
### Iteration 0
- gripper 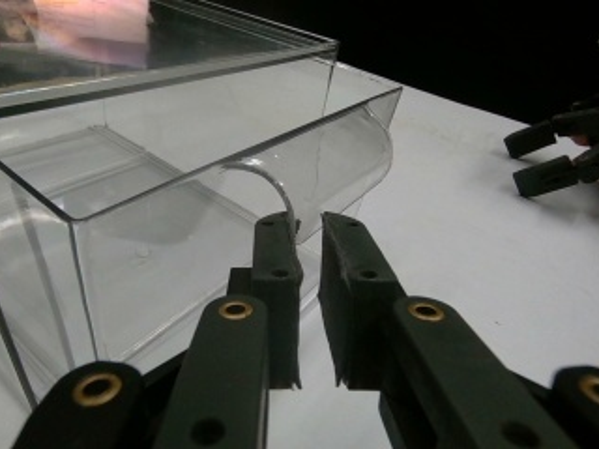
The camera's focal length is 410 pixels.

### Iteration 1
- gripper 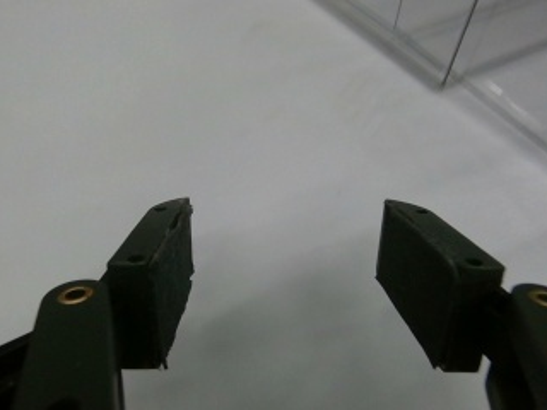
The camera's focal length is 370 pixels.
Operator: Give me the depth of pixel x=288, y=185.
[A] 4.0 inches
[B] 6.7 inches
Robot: B
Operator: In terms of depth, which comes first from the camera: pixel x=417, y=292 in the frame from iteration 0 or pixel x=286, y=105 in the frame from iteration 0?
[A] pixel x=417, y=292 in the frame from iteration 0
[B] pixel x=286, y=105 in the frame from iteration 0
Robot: B
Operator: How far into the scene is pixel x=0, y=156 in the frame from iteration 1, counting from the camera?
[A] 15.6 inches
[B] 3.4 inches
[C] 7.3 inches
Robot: C
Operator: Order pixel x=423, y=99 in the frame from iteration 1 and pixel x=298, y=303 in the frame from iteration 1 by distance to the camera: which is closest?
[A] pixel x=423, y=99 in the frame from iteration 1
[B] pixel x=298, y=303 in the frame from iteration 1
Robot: B
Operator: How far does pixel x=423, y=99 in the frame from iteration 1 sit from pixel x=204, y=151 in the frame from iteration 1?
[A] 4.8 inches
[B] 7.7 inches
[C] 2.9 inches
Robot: A
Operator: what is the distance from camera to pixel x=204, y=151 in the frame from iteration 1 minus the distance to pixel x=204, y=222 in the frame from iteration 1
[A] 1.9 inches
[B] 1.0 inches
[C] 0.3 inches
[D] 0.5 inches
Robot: B
